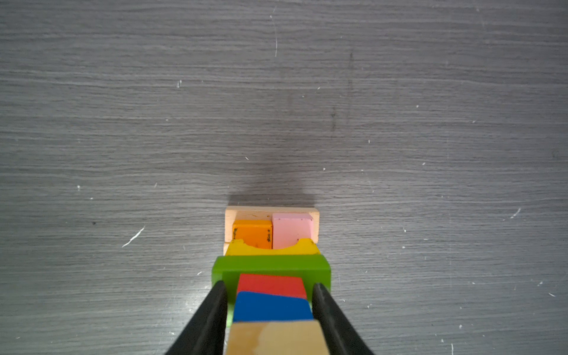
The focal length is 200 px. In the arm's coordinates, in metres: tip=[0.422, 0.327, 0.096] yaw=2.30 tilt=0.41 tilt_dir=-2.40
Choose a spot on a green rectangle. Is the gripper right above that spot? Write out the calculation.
Green rectangle: at (269, 264)
Going straight down, the gripper lands at: (269, 292)
Offset right in the picture ≈ 0.001 m
Offset up in the picture ≈ 0.009 m
Picture right, in the arm's axes = (cos(yaw), sin(yaw)) = (cos(2.30), sin(2.30)) = (-0.666, 0.746)
Picture up, in the arm's axes = (-sin(yaw), cos(yaw)) = (-0.746, -0.666)
Move = offset right · picture right + offset up · picture up = 0.001 · (-0.666, 0.746) + 0.009 · (-0.746, -0.666) = (-0.007, -0.005) m
Target = tip + move = (0.422, 0.327) + (-0.007, -0.005) = (0.415, 0.322) m
Length of the move = √((-0.007)² + (-0.005)²) = 0.009 m
Lined up (within 0.02 m)? 0.009 < 0.02, so yes
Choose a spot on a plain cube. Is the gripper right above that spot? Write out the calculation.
Plain cube: at (277, 336)
Going straight down, the gripper lands at: (269, 292)
Offset right in the picture ≈ 0.003 m
Offset up in the picture ≈ 0.004 m
Picture right, in the arm's axes = (cos(yaw), sin(yaw)) = (cos(2.30), sin(2.30)) = (-0.666, 0.746)
Picture up, in the arm's axes = (-sin(yaw), cos(yaw)) = (-0.746, -0.666)
Move = offset right · picture right + offset up · picture up = 0.003 · (-0.666, 0.746) + 0.004 · (-0.746, -0.666) = (-0.005, 0.000) m
Target = tip + move = (0.422, 0.327) + (-0.005, 0.000) = (0.417, 0.327) m
Length of the move = √((-0.005)² + 0.000²) = 0.005 m
Lined up (within 0.02 m)? 0.005 < 0.02, so yes
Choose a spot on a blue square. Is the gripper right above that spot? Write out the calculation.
Blue square: at (272, 306)
Going straight down, the gripper lands at: (269, 292)
Offset right in the picture ≈ 0.001 m
Offset up in the picture ≈ 0.004 m
Picture right, in the arm's axes = (cos(yaw), sin(yaw)) = (cos(2.30), sin(2.30)) = (-0.666, 0.746)
Picture up, in the arm's axes = (-sin(yaw), cos(yaw)) = (-0.746, -0.666)
Move = offset right · picture right + offset up · picture up = 0.001 · (-0.666, 0.746) + 0.004 · (-0.746, -0.666) = (-0.004, -0.002) m
Target = tip + move = (0.422, 0.327) + (-0.004, -0.002) = (0.418, 0.325) m
Length of the move = √((-0.004)² + (-0.002)²) = 0.004 m
Lined up (within 0.02 m)? 0.004 < 0.02, so yes
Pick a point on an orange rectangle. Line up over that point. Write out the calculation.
Orange rectangle: at (253, 234)
Going straight down, the gripper lands at: (269, 292)
Offset right in the picture ≈ -0.011 m
Offset up in the picture ≈ 0.010 m
Picture right, in the arm's axes = (cos(yaw), sin(yaw)) = (cos(2.30), sin(2.30)) = (-0.666, 0.746)
Picture up, in the arm's axes = (-sin(yaw), cos(yaw)) = (-0.746, -0.666)
Move = offset right · picture right + offset up · picture up = -0.011 · (-0.666, 0.746) + 0.010 · (-0.746, -0.666) = (0.000, -0.015) m
Target = tip + move = (0.422, 0.327) + (0.000, -0.015) = (0.422, 0.312) m
Length of the move = √(0.000² + (-0.015)²) = 0.015 m
Lined up before moving (within 0.02 m)? 0.015 < 0.02, so yes
